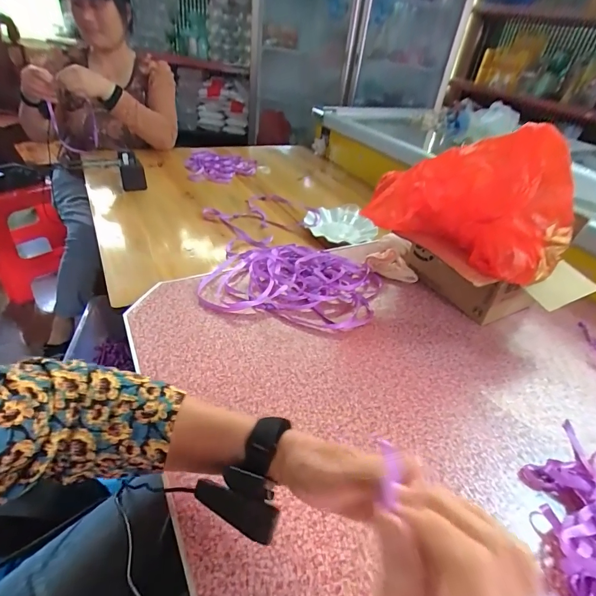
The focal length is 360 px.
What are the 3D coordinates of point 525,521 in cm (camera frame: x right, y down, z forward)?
(23.7, 23.4, 37.2)

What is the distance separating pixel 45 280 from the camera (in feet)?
5.265

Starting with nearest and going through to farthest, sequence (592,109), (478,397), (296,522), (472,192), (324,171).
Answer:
(296,522)
(478,397)
(472,192)
(324,171)
(592,109)

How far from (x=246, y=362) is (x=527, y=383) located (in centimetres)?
41.1

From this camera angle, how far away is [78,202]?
1.269m

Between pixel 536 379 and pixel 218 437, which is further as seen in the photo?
pixel 536 379

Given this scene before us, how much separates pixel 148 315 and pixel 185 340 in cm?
8.3

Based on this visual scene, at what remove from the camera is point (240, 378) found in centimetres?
47.7

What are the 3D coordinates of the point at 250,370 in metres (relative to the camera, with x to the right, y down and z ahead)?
(-0.065, 0.100, 0.491)

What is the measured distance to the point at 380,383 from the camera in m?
0.496

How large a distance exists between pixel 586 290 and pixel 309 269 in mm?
438

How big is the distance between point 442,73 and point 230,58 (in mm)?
1248

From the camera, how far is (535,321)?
639 millimetres

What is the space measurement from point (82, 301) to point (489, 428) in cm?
147.8

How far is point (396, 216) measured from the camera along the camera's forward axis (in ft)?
1.954

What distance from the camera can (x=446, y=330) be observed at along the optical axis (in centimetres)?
59.3

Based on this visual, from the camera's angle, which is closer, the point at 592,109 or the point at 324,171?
the point at 324,171

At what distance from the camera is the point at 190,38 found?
220.0 cm

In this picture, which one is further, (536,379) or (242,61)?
(242,61)

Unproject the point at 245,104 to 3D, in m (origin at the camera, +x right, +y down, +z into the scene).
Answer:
(-0.308, -1.131, 2.081)

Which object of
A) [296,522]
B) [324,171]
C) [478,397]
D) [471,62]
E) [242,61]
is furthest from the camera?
[242,61]

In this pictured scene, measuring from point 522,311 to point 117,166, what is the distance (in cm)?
105.5

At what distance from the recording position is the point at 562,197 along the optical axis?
0.484 metres
